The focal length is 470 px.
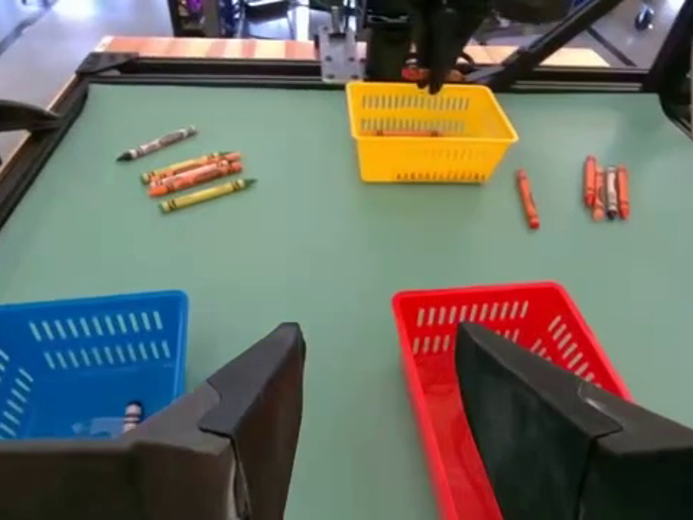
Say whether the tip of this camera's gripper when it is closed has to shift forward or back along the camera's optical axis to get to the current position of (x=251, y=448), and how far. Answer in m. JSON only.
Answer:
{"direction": "back", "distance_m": 0.044}

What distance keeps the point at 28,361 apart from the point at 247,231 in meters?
0.19

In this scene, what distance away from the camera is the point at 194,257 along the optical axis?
38.5cm

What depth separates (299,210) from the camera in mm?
436

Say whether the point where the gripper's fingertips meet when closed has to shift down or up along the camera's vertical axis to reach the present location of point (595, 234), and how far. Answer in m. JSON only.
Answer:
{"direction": "up", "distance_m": 0.043}

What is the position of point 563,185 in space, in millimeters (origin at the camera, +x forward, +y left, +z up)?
(487, -224, 77)

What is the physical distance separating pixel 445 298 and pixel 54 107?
477mm

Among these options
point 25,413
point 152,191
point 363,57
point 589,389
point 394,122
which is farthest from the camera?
point 363,57

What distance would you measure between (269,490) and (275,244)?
334 millimetres

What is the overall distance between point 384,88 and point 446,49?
121 mm

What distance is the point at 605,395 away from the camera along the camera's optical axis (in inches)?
2.78

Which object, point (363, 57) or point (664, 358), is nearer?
point (664, 358)

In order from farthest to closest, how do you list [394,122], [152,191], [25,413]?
[394,122]
[152,191]
[25,413]

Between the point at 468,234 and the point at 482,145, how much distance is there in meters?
0.09

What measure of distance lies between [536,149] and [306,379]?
0.39 metres

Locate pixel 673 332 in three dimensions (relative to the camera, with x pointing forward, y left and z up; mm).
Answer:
(361, -251, -56)

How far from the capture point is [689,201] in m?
0.48

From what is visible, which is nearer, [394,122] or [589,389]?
[589,389]

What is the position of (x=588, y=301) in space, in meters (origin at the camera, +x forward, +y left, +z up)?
(0.378, -0.194, -0.033)

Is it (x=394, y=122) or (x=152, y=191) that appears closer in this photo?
(x=152, y=191)

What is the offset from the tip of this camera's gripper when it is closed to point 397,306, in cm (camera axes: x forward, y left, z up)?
(17.3, -2.3, -0.8)

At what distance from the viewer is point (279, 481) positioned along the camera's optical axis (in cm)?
8.2

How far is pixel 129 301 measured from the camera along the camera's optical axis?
0.906 ft

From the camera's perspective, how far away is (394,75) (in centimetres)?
57.4

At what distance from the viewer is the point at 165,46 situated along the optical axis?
668mm

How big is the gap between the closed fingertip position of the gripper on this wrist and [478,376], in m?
0.03

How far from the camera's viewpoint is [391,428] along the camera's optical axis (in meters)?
0.29
